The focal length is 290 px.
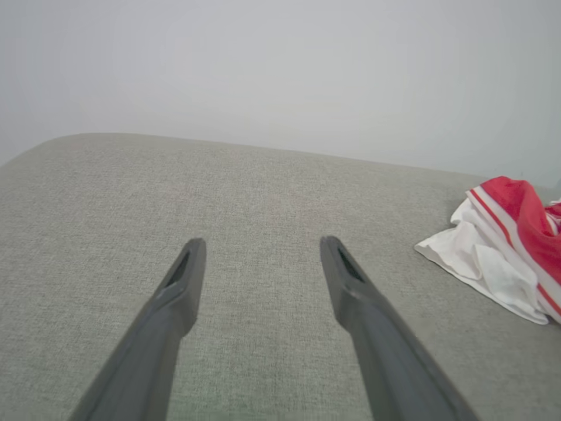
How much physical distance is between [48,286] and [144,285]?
6.4 centimetres

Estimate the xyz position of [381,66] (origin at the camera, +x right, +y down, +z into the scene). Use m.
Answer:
(0.167, -0.237, 0.476)

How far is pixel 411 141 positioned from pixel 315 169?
0.959ft

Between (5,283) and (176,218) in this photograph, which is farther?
(176,218)

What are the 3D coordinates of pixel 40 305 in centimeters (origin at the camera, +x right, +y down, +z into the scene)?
(-15.6, 6.2, 17.7)

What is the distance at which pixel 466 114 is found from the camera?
54.0cm

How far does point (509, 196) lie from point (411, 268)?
0.135 m

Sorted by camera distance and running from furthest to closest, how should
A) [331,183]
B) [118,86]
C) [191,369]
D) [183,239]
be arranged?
1. [118,86]
2. [331,183]
3. [183,239]
4. [191,369]

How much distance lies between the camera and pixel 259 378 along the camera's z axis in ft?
0.549

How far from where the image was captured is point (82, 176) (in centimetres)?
29.9

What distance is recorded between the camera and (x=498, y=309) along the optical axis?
22.7cm

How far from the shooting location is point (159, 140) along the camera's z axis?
395mm

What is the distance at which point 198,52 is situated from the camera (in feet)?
1.457

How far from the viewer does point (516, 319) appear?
0.223m

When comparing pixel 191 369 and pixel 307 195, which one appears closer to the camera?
pixel 191 369

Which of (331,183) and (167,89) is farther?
(167,89)

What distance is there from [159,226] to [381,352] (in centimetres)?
22.2

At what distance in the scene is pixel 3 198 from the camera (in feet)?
0.849

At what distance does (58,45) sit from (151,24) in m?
0.161

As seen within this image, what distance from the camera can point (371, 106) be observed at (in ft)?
1.685

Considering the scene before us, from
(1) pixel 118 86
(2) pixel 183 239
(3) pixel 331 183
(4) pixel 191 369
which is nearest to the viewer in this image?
(4) pixel 191 369

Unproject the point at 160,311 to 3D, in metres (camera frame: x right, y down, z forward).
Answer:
(-0.030, 0.025, 0.071)

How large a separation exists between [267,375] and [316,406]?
1.21 inches
